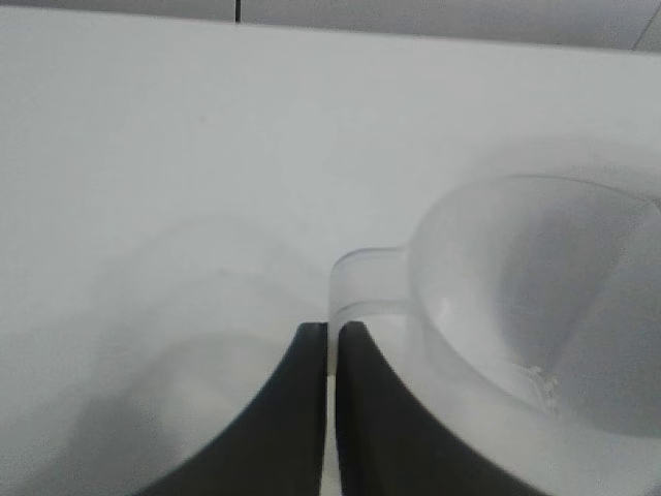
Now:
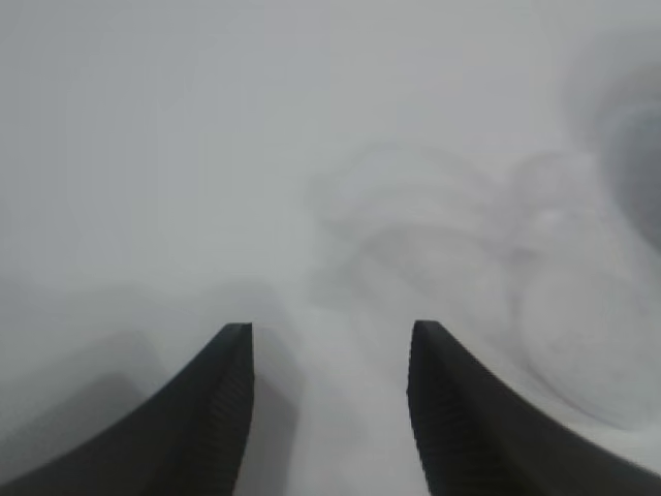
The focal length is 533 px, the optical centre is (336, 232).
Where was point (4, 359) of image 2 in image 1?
out of view
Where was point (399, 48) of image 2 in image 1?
[294, 223]
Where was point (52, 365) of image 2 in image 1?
out of view
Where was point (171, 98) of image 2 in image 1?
[48, 293]
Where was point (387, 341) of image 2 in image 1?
out of view
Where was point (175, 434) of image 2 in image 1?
on the gripper
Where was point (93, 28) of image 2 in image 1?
out of view
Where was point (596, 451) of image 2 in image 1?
on the gripper
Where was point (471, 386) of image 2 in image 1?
on the gripper
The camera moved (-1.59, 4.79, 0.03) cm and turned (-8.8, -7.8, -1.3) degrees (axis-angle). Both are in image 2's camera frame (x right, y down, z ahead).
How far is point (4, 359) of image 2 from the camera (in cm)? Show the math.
In image 1: out of view, so can't triangulate
Estimated depth ≈ 17.6 cm
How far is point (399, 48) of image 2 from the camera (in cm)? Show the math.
In image 1: (294, 223)
Lens distortion: small
Corrected for the turn = (294, 223) rotated by (8.8, 7.8, 1.3) degrees = (368, 140)
Parallax in y = 140 - 48 = 92 px
Pixels from centre = 140 - 232 = -92 px
Depth = (focal length × move down - pixels from centre × move ahead) / parallax = (533 × 4.79 - (-92) × 0.03) / 92 = (2553.07 - (-2.76)) / 92 = 2555.83 / 92 = 27.8 cm
